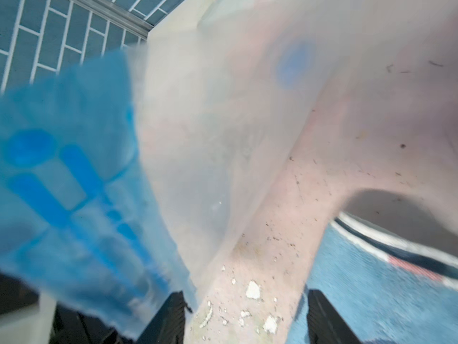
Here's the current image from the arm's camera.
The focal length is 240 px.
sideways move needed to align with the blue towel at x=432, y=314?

0.111 meters right.

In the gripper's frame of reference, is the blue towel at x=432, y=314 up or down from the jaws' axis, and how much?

0.047 meters down.

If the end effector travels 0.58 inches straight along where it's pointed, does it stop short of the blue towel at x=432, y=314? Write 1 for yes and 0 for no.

1

